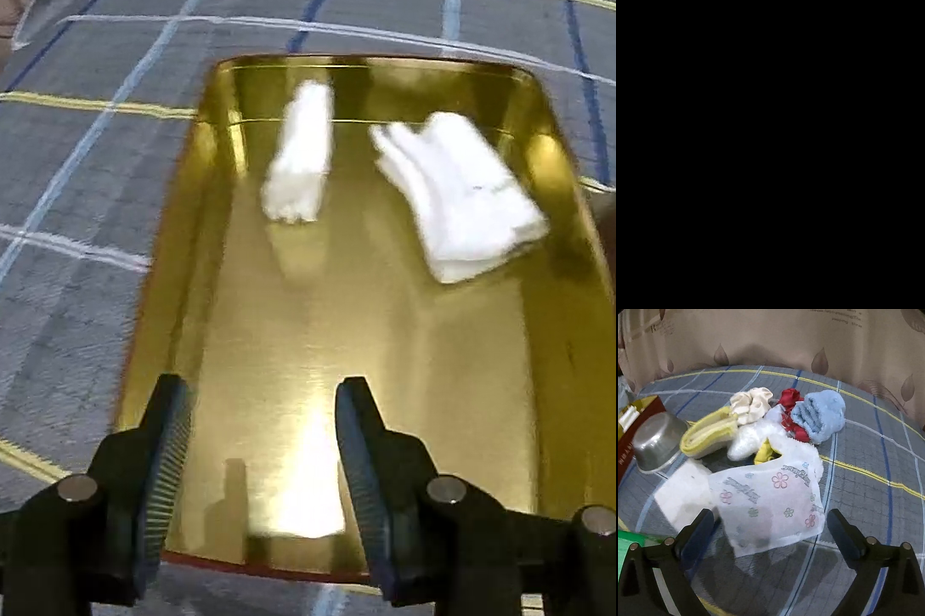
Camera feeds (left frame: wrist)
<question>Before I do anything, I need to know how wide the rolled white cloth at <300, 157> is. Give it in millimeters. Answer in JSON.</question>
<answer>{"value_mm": 25}</answer>
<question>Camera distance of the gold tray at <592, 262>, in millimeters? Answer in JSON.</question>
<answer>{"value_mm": 177}</answer>
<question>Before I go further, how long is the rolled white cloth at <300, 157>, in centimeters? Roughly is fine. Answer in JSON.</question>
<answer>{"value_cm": 7}</answer>
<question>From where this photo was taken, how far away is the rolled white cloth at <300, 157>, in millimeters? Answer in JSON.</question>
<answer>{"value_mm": 227}</answer>
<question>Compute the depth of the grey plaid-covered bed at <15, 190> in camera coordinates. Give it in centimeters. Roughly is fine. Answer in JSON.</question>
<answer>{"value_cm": 29}</answer>
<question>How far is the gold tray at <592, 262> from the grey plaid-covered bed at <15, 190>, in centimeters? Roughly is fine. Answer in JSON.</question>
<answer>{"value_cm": 31}</answer>
